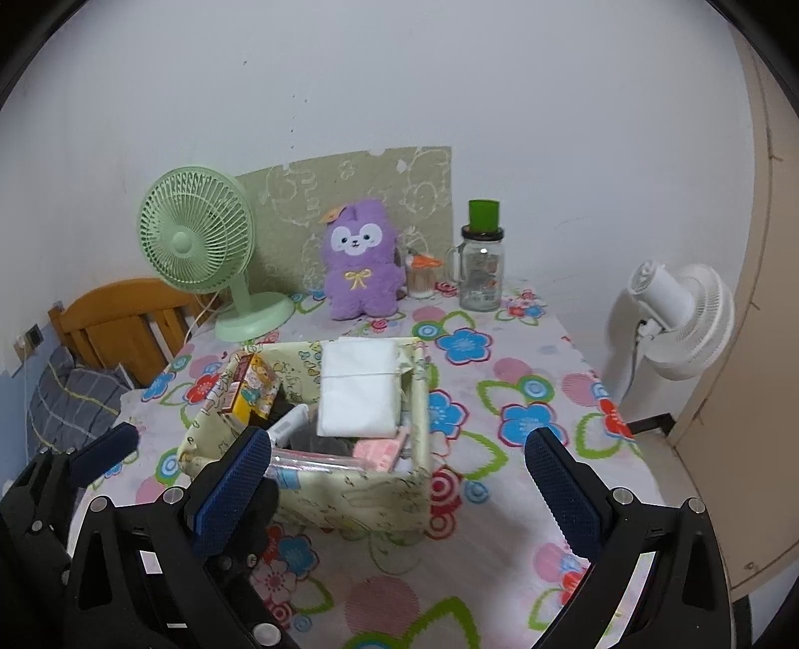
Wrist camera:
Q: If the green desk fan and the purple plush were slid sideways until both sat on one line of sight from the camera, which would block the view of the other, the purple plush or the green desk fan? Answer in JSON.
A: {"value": "the green desk fan"}
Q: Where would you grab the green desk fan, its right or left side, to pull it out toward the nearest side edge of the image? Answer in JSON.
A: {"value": "left"}
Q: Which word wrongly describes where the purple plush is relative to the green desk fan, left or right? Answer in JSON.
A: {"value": "left"}
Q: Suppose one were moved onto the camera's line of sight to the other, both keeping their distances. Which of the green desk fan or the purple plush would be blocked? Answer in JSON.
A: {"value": "the purple plush"}
